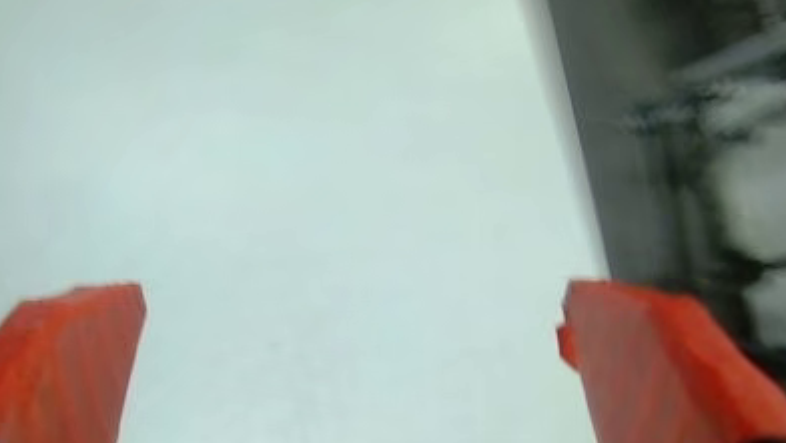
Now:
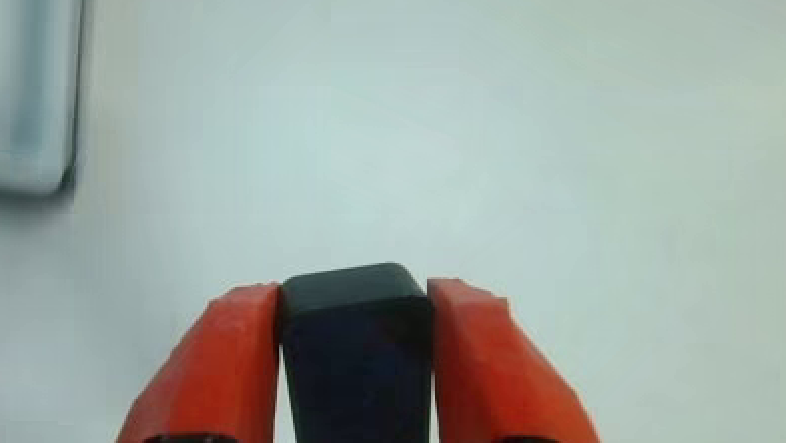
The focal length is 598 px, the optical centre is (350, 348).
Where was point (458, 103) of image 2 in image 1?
out of view
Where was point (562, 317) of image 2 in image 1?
[358, 153]
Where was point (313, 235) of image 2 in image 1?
[138, 113]
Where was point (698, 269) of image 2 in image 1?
[448, 101]
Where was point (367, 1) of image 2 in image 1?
out of view
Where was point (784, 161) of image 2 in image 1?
[484, 9]
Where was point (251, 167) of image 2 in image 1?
[66, 63]
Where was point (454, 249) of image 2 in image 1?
[255, 110]
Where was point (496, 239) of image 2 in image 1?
[285, 97]
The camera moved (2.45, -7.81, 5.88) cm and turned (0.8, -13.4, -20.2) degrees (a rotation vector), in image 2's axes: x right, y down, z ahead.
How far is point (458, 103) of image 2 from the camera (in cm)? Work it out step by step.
Match in image 1: out of view, so can't triangulate
Estimated depth ≈ 26.1 cm
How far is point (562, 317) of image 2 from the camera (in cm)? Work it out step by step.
Match in image 1: (358, 153)
Lens distortion: small
With the camera's turn undone = (358, 153) rotated by (-0.8, 13.4, 20.2) degrees = (567, 194)
Shift in y = 194 − 317 = -123 px
Pixels from centre = 194 − 348 = -154 px
Depth = (focal length × move down − pixels from centre × move ahead) ÷ shift = (598 × (-7.81) − (-154) × 5.88) ÷ (-123) = (-4670.38 − (-905.52)) ÷ (-123) = -3764.86 ÷ (-123) = 30.6 cm
